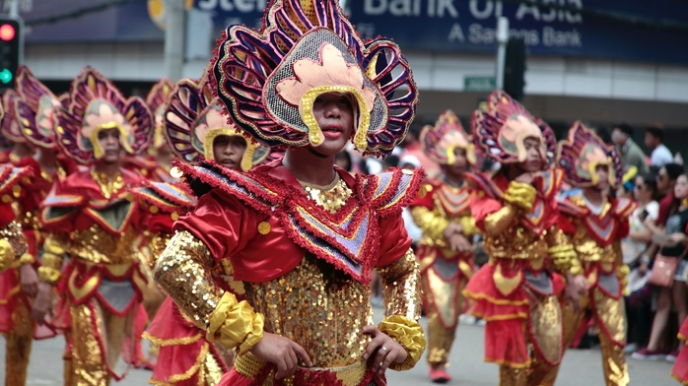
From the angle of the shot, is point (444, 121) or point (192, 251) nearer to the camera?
point (192, 251)

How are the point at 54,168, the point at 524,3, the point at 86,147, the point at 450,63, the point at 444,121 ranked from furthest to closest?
the point at 450,63 > the point at 524,3 > the point at 444,121 > the point at 54,168 > the point at 86,147

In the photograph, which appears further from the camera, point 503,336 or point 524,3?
point 524,3

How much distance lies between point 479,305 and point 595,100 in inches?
643

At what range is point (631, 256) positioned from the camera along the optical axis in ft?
37.3

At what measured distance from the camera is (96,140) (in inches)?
297

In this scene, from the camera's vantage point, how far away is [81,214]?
24.0ft

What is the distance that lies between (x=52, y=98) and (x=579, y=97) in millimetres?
15933

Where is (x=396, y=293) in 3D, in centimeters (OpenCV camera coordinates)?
(19, 37, 401)

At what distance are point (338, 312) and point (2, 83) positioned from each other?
9184mm

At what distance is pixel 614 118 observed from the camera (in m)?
23.7

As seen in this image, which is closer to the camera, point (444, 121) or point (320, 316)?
point (320, 316)

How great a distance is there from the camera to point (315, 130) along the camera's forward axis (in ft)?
12.0

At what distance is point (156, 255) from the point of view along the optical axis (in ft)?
19.6

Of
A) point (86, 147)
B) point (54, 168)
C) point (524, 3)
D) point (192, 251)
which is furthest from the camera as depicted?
point (524, 3)

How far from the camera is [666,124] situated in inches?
924

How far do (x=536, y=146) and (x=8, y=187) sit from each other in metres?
3.62

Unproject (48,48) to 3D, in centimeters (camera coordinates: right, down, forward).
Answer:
(-754, -369, 2811)

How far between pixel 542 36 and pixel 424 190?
1931 cm

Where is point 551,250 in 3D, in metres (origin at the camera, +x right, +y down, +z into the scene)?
(1.47, 0.41, 7.78)

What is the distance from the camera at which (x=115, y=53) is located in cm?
2632

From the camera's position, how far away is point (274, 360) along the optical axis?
136 inches

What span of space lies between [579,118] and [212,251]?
68.2ft
